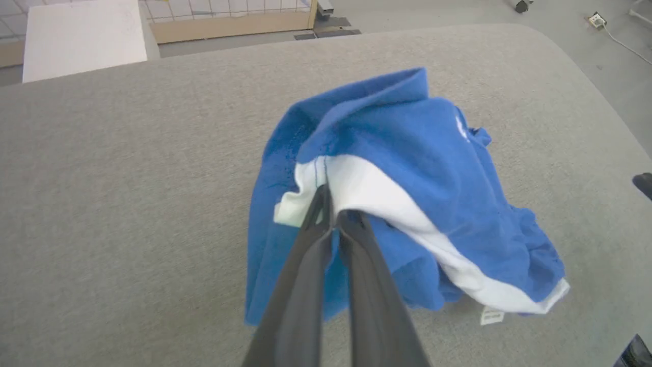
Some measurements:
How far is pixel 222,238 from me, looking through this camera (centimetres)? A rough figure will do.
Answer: 19
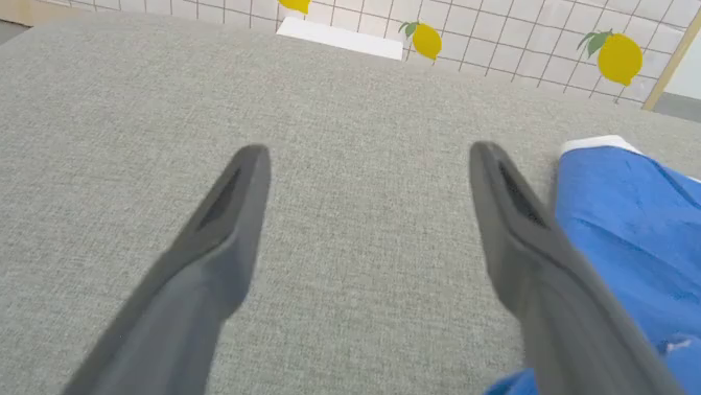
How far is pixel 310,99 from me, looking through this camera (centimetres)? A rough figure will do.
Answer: 33
